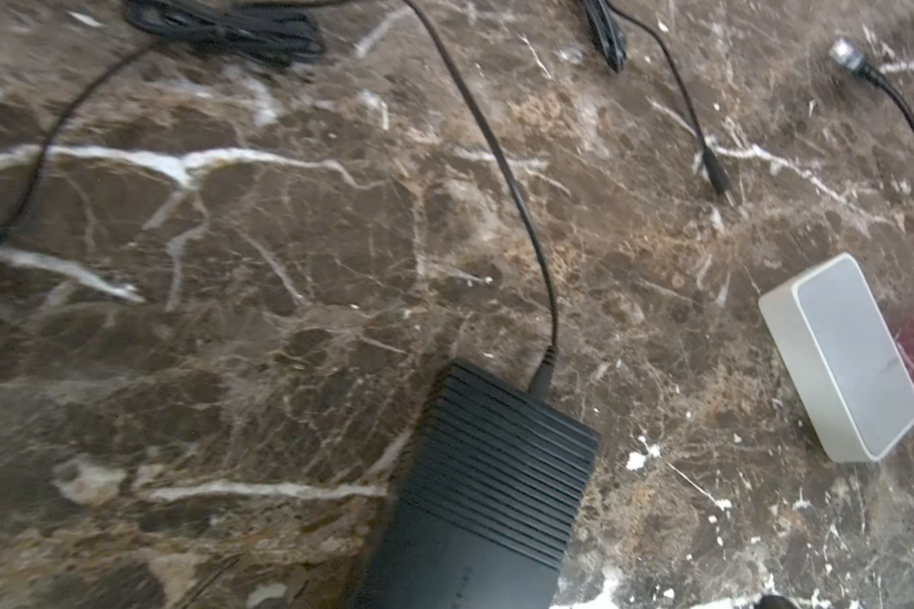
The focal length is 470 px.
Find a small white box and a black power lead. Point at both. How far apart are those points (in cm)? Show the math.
Small white box: at (824, 320), depth ≈ 26.3 cm
Black power lead: at (593, 3), depth ≈ 25.5 cm
Offset in the image plane ≈ 20.9 cm
Depth offset = 26.3 − 25.5 = 0.8 cm
Total distance = √(offset in the image plane² + depth offset²) = √(20.9² + 0.8²) = 20.9 cm
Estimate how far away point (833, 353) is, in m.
0.260
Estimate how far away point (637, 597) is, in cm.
20.7
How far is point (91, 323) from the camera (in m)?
0.149
